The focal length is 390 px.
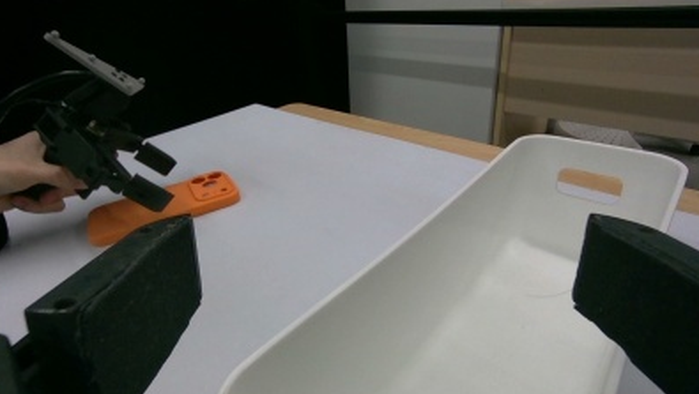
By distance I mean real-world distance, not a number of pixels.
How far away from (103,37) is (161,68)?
157 mm

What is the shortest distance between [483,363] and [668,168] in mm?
166

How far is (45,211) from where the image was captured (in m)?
0.381

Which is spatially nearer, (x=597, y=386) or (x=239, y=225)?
(x=597, y=386)

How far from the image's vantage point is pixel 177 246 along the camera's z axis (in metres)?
0.082

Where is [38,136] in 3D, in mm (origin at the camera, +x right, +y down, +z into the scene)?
(-292, -57, 361)

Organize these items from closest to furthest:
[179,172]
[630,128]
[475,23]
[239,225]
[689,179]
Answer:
[239,225] → [179,172] → [475,23] → [630,128] → [689,179]

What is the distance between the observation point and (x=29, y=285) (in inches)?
12.96

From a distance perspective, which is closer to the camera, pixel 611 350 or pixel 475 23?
pixel 611 350

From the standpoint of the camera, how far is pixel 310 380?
0.159 metres

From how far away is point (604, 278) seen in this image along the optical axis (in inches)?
3.24

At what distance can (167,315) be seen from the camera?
78 mm

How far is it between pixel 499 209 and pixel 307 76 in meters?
1.356

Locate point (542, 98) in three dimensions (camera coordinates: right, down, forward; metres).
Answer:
(0.699, -0.359, 1.386)

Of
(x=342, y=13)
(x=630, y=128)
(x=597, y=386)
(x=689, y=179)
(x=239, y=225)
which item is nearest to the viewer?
(x=597, y=386)

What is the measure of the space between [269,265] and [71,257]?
19.8cm

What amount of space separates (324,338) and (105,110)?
338 mm

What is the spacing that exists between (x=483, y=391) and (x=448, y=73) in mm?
1523

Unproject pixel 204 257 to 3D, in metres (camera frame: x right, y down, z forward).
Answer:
(-0.131, 0.054, 0.346)

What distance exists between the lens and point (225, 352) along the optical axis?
0.251 meters

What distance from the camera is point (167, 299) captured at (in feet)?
0.256

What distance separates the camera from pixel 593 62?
4.048ft

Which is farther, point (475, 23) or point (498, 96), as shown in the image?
point (498, 96)
